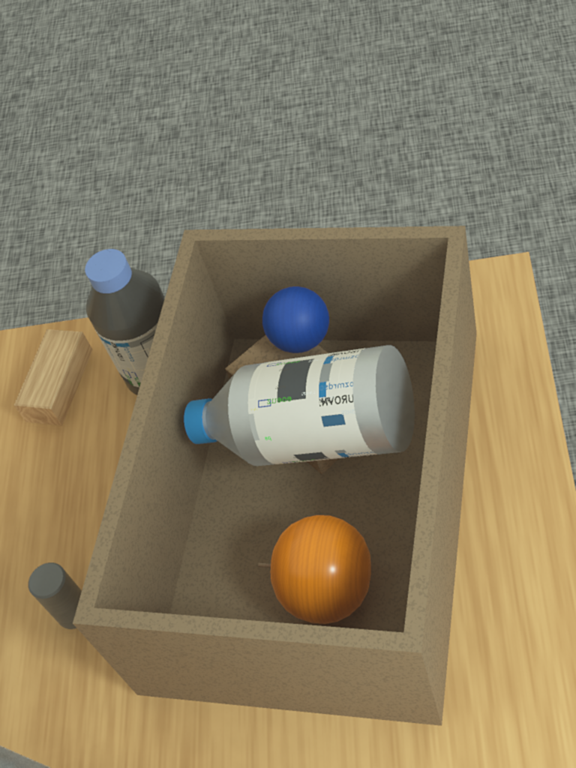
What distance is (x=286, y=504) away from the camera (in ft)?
2.592

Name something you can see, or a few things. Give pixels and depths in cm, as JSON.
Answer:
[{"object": "ball", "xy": [295, 319], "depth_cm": 76.7}]

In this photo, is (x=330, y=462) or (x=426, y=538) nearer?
(x=426, y=538)

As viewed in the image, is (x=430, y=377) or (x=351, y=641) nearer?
(x=351, y=641)

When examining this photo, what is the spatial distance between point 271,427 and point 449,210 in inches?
49.80

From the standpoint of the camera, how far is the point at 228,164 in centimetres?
206.9

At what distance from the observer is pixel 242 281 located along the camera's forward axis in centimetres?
82.2

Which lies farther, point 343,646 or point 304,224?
point 304,224

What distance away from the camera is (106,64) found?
7.597ft

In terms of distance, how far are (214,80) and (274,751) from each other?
68.46 inches

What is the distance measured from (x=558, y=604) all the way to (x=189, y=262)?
1.110ft

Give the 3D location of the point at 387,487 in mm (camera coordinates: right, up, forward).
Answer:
(70, -73, 781)

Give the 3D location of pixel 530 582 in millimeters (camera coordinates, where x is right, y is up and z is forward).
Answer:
(157, -129, 724)

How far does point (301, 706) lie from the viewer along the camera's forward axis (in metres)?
0.697

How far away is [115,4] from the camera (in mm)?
2433

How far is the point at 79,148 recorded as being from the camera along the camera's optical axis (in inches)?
85.89

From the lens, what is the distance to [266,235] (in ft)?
2.561

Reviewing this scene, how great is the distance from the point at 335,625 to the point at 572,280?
1.153 m
